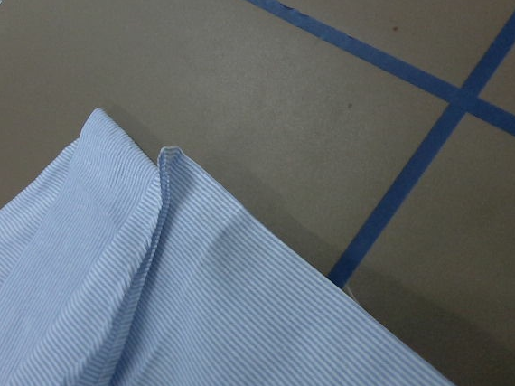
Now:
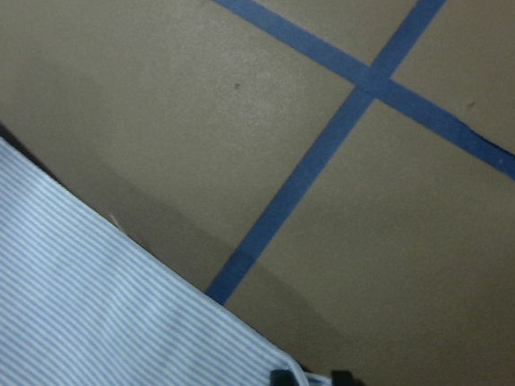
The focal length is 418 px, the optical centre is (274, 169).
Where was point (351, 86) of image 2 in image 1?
[446, 103]
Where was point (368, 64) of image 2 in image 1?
[458, 86]
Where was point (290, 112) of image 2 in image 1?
[395, 125]
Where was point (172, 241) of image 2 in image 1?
[302, 228]
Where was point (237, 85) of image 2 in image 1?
[349, 105]
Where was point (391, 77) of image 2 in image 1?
[479, 96]
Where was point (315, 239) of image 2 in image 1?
[423, 222]
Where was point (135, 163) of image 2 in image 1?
[268, 168]
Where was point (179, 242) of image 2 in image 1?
[308, 228]
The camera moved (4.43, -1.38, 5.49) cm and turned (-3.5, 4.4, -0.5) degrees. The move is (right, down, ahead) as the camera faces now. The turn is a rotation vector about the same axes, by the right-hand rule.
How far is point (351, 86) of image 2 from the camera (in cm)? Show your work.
Same point in image 1: (446, 103)
Lens distortion: small
Without the rotation = (446, 103) rotated by (3.5, -4.4, 0.5) degrees = (412, 80)
Parallax in x = 412 - 351 = 61 px
Pixels from centre = 412 - 274 = 138 px
Depth = (focal length * move right - pixels from centre * move ahead) / parallax = (418 * 4.43 - 138 * 5.49) / 61 = (1851.74 - 757.62) / 61 = 1094.12 / 61 = 17.9 cm
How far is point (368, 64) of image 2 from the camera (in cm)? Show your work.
Same point in image 1: (458, 86)
Lens distortion: small
Without the rotation = (458, 86) rotated by (3.5, -4.4, 0.5) degrees = (424, 63)
Parallax in x = 424 - 368 = 56 px
Pixels from centre = 424 - 274 = 150 px
Depth = (focal length * move right - pixels from centre * move ahead) / parallax = (418 * 4.43 - 150 * 5.49) / 56 = (1851.74 - 823.5) / 56 = 1028.24 / 56 = 18.4 cm
